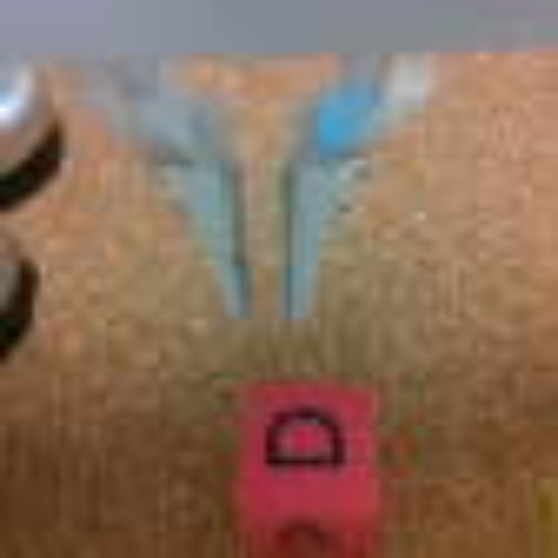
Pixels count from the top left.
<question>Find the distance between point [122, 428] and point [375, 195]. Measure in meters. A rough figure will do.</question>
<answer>distance from point [122, 428] to point [375, 195] is roughly 0.13 meters</answer>
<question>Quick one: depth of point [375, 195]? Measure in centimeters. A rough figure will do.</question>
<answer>The distance from the camera to point [375, 195] is 28 centimeters.</answer>
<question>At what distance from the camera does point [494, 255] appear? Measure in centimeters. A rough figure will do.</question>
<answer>The camera sees point [494, 255] at a depth of 26 centimeters.</answer>
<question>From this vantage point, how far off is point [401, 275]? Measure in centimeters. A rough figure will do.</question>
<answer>The camera sees point [401, 275] at a depth of 25 centimeters.</answer>
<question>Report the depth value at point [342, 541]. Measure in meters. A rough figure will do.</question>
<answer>Seen from the camera, point [342, 541] lies at a depth of 0.19 meters.</answer>
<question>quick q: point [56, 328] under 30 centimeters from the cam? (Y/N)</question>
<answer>Y.</answer>
